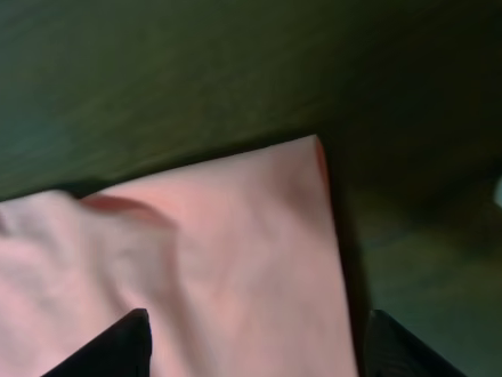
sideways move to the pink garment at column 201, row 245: left by 2.7 centimeters
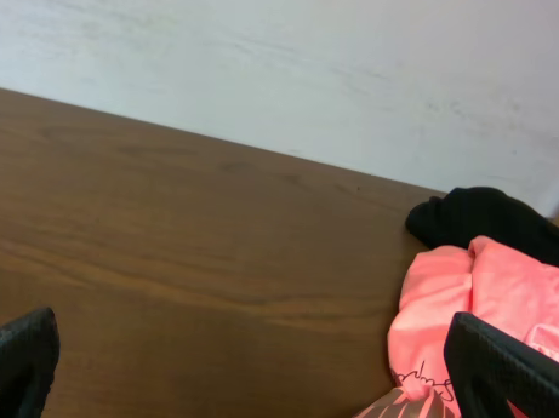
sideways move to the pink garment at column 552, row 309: right by 22.8 centimeters
